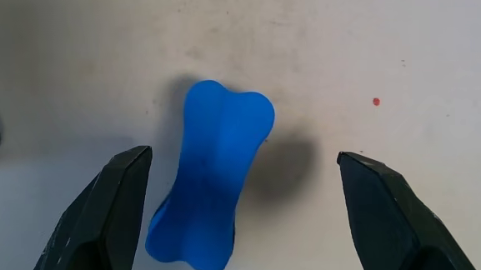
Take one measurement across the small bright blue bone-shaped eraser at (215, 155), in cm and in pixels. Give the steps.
True size ≈ 6.4 cm
Edge pixels: (186, 261), (234, 91)
Size in pixels = √((234 − 186)² + (261 − 91)²) = 177 px
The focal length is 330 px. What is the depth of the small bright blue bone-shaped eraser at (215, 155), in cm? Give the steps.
Distance = focal length × true size ÷ size in pixels = 330 × 6.4 ÷ 177 = 11.9 cm
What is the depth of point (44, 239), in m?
0.14
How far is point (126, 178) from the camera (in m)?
0.09
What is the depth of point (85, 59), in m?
0.13
